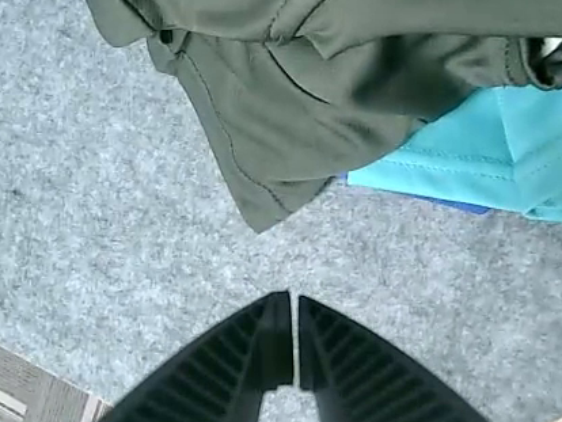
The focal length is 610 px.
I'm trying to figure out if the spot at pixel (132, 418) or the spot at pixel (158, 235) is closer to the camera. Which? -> The spot at pixel (132, 418).
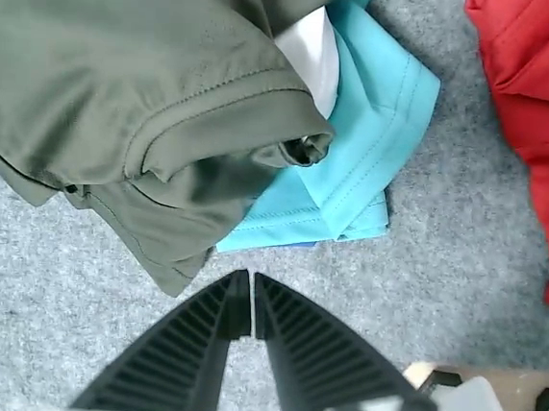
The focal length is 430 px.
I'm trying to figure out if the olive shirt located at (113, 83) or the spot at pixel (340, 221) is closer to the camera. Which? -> The olive shirt located at (113, 83).
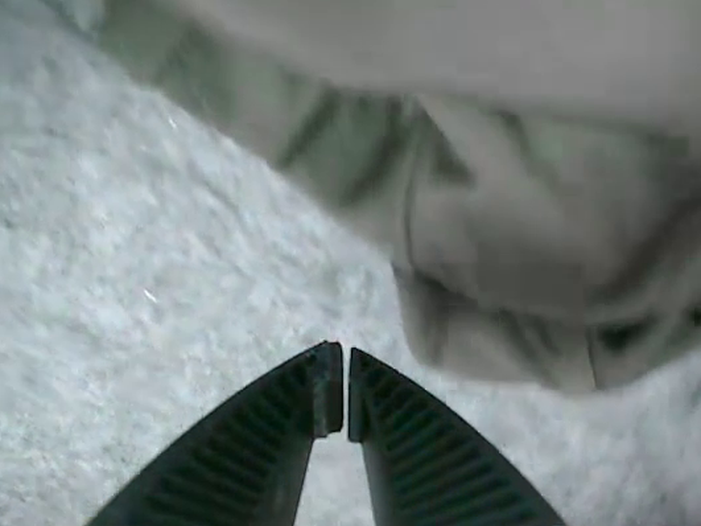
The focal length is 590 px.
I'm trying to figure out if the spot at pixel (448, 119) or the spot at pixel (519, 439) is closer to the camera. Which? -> The spot at pixel (448, 119).
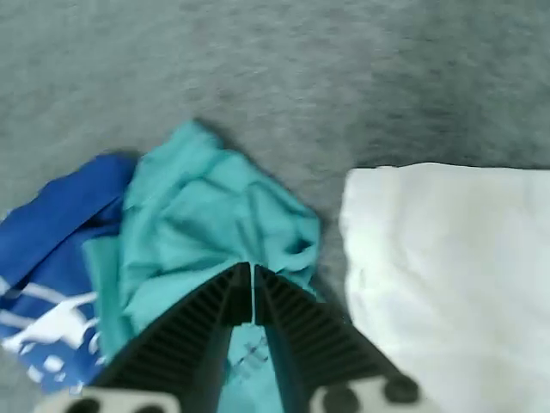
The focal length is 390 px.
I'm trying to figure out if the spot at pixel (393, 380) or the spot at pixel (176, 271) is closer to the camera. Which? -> The spot at pixel (393, 380).
